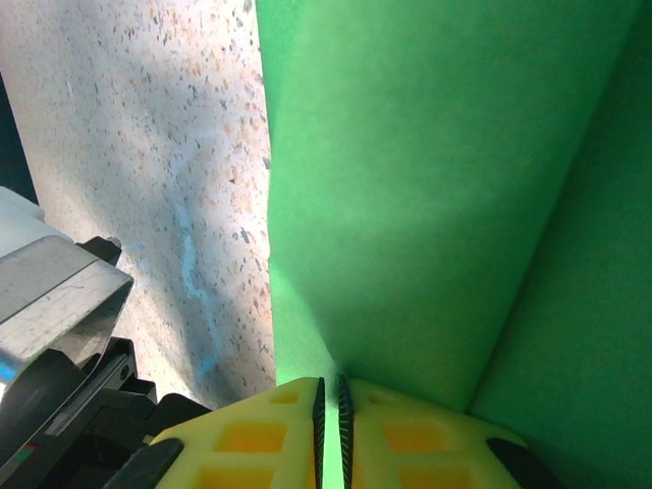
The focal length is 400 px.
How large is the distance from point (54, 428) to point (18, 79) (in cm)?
37.9

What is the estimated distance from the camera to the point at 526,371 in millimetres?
62

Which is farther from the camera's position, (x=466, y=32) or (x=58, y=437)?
(x=58, y=437)

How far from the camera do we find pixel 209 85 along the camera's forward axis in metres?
0.110

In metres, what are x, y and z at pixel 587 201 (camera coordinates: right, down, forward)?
(0.033, -0.006, 0.050)

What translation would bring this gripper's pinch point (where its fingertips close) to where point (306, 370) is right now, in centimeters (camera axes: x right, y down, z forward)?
(-0.7, -0.3, 1.2)

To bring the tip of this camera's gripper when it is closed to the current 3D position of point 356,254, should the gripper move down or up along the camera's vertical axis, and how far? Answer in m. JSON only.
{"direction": "up", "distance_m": 0.033}

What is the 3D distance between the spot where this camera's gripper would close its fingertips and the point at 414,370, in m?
0.024

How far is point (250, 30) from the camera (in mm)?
90

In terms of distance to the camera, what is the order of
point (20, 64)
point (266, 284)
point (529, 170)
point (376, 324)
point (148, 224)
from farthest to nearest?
point (20, 64), point (148, 224), point (266, 284), point (376, 324), point (529, 170)

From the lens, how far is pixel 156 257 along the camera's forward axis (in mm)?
188

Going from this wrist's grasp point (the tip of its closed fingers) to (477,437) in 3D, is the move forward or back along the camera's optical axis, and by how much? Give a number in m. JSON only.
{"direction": "back", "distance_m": 0.031}

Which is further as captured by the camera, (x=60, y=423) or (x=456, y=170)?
(x=60, y=423)

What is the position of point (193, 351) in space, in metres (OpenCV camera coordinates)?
(-0.062, 0.048, 0.184)

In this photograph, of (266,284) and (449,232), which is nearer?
(449,232)

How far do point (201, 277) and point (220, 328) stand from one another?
21 millimetres

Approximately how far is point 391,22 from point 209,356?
146 mm

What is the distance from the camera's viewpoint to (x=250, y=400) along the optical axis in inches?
3.00

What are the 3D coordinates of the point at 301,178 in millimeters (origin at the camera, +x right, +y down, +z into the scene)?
(-6, -15, 87)

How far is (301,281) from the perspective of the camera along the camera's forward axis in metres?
0.096

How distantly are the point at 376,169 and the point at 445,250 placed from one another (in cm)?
1.9

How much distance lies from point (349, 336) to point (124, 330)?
262mm

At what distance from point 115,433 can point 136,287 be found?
12.5cm

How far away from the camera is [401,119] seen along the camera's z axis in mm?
66

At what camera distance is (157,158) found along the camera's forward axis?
0.503 feet

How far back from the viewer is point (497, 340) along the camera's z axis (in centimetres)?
6.5

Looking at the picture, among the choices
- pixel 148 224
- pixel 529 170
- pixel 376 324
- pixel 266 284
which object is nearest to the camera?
pixel 529 170
